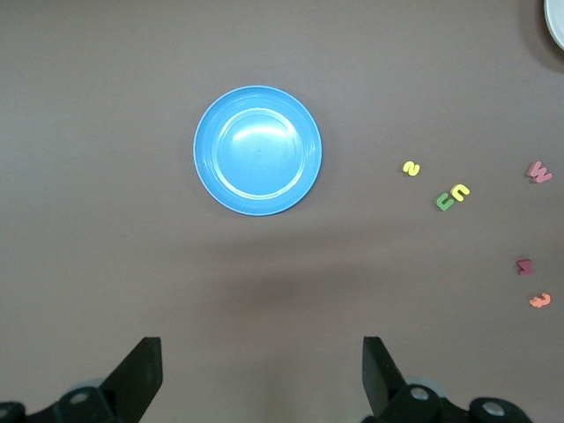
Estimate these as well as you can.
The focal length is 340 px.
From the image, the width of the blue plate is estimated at 20 cm.
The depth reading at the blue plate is 54 cm.
